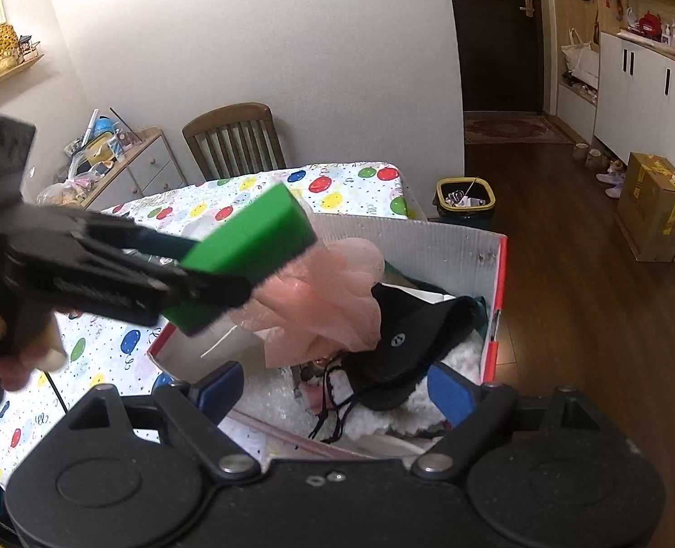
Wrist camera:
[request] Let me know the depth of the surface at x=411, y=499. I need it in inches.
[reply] 1.8 inches
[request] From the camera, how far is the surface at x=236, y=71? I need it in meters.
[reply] 1.098 meters
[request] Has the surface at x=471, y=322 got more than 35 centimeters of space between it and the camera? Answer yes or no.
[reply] no
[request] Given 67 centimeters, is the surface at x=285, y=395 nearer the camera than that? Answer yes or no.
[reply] yes
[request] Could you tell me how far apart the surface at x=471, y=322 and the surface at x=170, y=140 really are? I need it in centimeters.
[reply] 152.9 centimeters
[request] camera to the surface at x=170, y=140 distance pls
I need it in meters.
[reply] 1.319 meters
